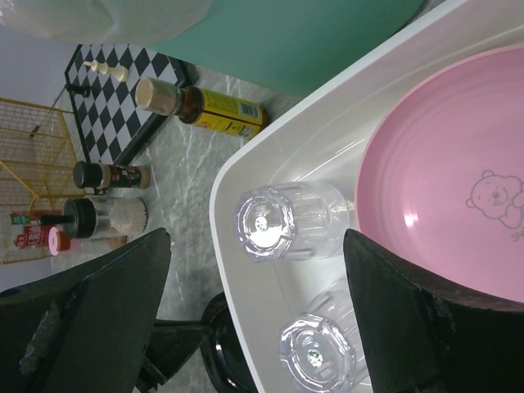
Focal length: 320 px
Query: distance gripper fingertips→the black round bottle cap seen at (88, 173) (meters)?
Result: Around 0.403 meters
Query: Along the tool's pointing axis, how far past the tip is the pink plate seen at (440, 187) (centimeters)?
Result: Around 8.8 centimeters
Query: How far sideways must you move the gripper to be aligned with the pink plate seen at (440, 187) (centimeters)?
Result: 14.2 centimeters to the right
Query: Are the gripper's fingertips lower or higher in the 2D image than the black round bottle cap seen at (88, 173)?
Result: Lower
